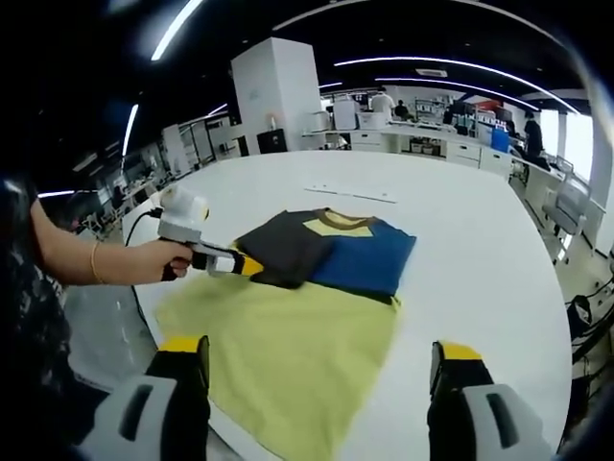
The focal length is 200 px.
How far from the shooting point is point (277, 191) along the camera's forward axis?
667mm

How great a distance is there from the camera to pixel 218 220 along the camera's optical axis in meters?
0.561

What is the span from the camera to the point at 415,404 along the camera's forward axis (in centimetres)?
14.4

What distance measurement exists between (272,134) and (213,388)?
9.720 feet

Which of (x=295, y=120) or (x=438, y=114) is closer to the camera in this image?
(x=295, y=120)

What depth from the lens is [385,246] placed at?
0.349 m

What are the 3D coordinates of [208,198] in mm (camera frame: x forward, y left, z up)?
(779, 473, 210)

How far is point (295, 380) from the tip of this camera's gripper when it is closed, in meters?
0.119

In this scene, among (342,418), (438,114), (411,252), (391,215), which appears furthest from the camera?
(438,114)

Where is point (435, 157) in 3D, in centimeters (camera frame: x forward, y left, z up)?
(362.4, -261.5, 195.4)

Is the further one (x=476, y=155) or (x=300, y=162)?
(x=476, y=155)

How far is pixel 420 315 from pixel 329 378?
0.470 feet

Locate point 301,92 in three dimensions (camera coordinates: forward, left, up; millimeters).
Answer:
(2488, 236, 2394)

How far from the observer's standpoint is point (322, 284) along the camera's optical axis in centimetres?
30.3

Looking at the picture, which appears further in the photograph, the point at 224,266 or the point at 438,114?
the point at 438,114

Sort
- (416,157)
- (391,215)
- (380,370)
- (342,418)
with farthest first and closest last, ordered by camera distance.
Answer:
(416,157), (391,215), (380,370), (342,418)

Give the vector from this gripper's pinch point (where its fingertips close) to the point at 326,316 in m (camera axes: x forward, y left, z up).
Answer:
(0.130, -0.002, -0.038)

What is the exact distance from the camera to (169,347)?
7.3 cm

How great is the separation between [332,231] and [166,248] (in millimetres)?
304

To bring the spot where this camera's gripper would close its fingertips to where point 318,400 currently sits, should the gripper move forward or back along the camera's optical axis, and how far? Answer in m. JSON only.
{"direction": "forward", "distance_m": 0.041}

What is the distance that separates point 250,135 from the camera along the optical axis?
284.5 cm

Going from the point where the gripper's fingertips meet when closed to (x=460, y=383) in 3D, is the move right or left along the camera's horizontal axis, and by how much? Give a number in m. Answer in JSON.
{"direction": "right", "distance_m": 0.046}

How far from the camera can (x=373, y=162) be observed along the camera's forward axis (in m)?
0.823

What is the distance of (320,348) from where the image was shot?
8.71 inches

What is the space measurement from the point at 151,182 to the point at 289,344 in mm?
5994

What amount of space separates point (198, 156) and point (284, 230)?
6390mm

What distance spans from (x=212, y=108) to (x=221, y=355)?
21.508ft
